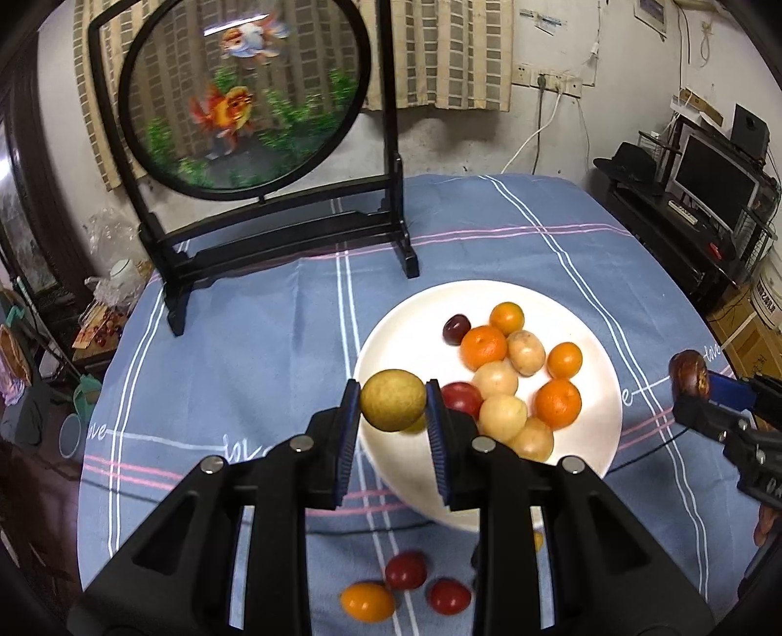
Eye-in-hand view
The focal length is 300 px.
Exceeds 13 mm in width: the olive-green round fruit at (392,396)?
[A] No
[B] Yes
B

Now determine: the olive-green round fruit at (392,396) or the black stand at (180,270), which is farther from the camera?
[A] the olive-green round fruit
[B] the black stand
B

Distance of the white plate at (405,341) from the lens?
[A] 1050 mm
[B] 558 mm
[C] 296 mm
C

